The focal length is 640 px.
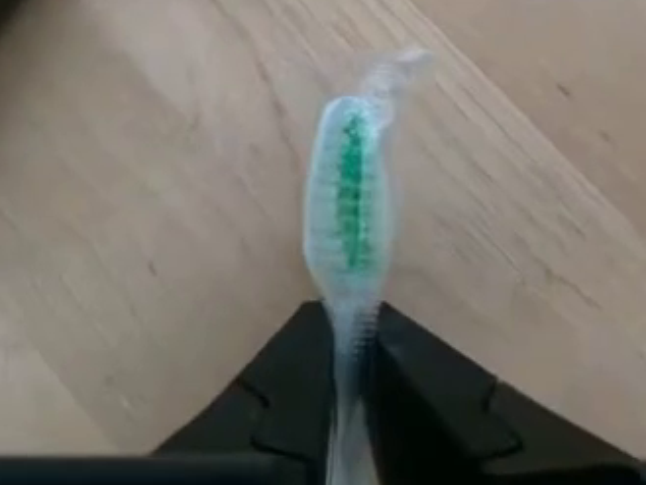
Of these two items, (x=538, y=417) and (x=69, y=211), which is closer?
(x=538, y=417)

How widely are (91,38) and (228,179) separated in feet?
0.118

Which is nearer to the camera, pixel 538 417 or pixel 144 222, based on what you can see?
pixel 538 417

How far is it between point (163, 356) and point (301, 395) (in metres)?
0.044

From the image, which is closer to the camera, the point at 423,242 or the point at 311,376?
the point at 311,376

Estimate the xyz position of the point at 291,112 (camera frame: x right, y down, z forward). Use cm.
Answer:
(-0.6, -2.3, 11.0)

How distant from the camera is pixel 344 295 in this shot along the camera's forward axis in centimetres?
10.2

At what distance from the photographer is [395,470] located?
85 millimetres

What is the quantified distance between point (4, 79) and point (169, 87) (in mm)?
30

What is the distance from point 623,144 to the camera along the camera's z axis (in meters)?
0.112

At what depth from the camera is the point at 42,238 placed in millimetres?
107

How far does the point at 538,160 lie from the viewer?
112mm

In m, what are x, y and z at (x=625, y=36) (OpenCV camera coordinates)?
(0.053, -0.037, 0.114)

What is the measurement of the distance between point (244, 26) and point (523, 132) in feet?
0.172

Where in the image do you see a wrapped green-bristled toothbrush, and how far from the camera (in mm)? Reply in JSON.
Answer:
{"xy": [352, 215], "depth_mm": 103}

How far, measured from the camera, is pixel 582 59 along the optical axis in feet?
0.371

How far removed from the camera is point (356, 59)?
0.111 metres

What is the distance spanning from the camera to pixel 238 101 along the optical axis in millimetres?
110
